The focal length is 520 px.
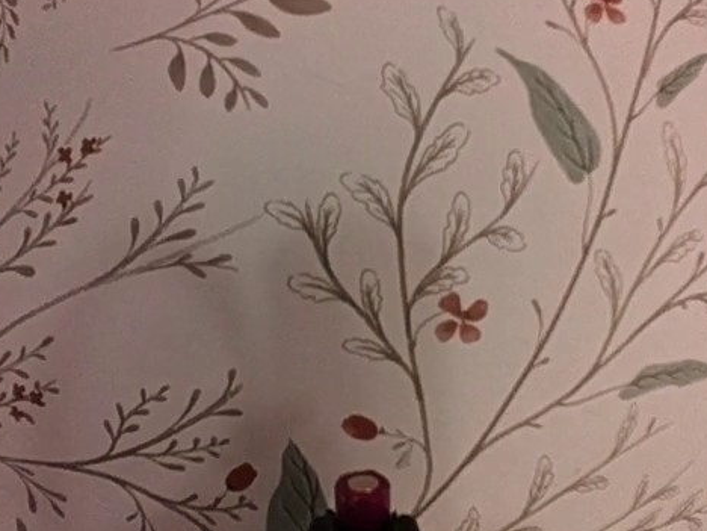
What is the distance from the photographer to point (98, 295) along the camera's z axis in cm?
10.8

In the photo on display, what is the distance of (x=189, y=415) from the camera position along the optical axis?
111 millimetres

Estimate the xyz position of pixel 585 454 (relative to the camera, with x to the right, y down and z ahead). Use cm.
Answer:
(5.8, 4.7, 11.4)

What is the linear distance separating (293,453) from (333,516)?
2.5 cm

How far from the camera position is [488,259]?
0.111m

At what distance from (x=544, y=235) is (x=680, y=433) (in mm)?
69

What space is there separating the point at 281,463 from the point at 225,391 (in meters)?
0.021

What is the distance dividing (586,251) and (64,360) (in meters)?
0.126

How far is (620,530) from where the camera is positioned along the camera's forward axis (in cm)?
11.6

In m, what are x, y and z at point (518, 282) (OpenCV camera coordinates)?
(0.037, 0.004, 0.111)

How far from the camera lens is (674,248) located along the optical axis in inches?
4.41

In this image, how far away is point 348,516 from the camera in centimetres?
8.5

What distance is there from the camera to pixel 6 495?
110 millimetres

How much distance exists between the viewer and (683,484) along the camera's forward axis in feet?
0.382

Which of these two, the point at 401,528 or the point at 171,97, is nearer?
the point at 401,528

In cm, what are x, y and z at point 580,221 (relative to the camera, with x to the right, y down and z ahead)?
(5.2, -1.0, 11.1)

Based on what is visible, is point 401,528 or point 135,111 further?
point 135,111

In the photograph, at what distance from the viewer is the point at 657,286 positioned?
112 mm

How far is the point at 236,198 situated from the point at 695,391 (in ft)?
0.414

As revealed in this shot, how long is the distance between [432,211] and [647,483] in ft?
0.310
